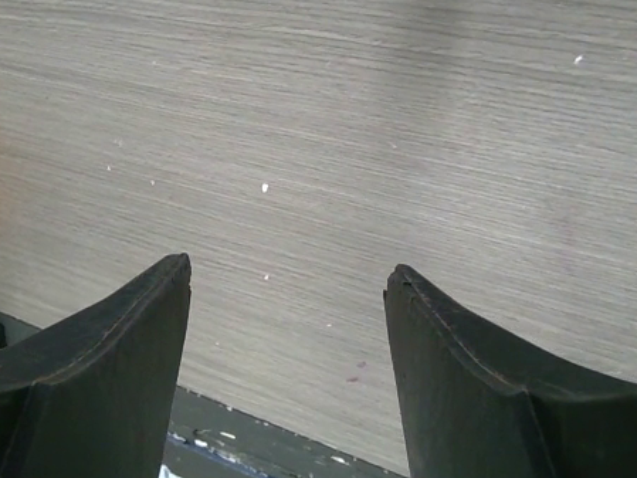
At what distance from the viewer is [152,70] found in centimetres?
31.1

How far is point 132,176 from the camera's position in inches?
13.94

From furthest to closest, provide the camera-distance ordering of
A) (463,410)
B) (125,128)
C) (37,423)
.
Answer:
(125,128) > (463,410) > (37,423)

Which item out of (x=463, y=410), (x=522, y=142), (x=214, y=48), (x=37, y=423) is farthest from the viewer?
(x=214, y=48)

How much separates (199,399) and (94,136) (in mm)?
214

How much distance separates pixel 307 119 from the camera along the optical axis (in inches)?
11.53

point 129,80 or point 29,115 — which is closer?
point 129,80

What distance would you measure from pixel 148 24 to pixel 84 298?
22.8 cm

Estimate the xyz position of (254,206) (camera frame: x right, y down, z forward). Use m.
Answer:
(-0.038, -0.020, 0.331)

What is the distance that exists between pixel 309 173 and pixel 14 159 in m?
0.228

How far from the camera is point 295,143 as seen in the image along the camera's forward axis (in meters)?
0.302

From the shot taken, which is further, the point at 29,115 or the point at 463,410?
the point at 29,115

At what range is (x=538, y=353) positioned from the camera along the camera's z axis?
87mm

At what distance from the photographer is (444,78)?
0.847 ft

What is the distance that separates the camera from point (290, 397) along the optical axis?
39.7 centimetres

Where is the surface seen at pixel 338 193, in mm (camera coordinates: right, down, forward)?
(11, -25, 307)

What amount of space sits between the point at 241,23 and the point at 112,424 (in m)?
0.238

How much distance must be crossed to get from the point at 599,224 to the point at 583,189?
0.019 m

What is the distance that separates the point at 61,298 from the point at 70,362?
0.400 meters

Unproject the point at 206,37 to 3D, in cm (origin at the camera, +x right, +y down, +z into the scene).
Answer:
(-6.0, -10.8, 29.0)

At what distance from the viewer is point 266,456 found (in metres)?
0.436

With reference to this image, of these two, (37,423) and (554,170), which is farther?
(554,170)

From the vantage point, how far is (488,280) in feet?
0.983
